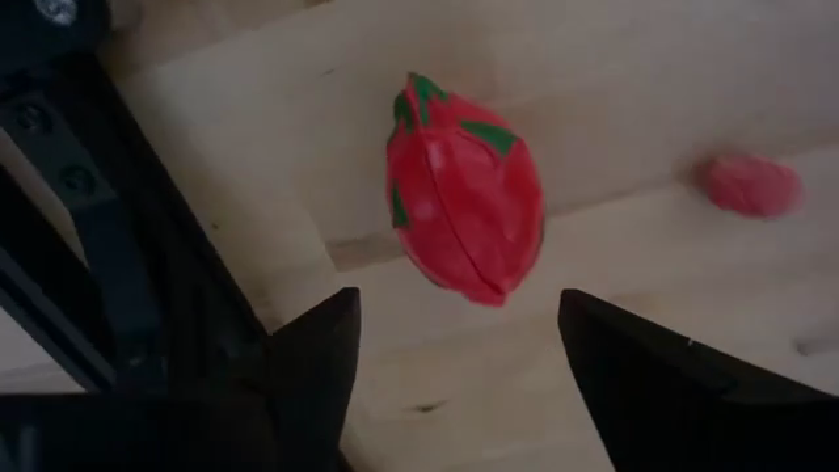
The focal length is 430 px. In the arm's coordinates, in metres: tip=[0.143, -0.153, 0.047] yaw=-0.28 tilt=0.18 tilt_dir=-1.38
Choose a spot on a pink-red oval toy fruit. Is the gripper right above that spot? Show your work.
Pink-red oval toy fruit: at (464, 190)
Spot straight below the gripper: (454, 285)
Offset right in the image ≈ 0.002 m
Offset up in the image ≈ 0.029 m
Image right, in the arm's axes = (cos(yaw), sin(yaw)) = (cos(-0.28), sin(-0.28)) = (0.961, -0.276)
Image up, in the arm's axes = (-sin(yaw), cos(yaw)) = (0.276, 0.961)
Move = offset right × image right + offset up × image up = 0.002 × (0.961, -0.276) + 0.029 × (0.276, 0.961) = (0.010, 0.027) m
New position = tip + move = (0.143, -0.153) + (0.010, 0.027) = (0.153, -0.126) m
Length of the move = √(0.010² + 0.027²) = 0.029 m
Lined up (within 0.02 m)? 0.029 ≥ 0.02, so no
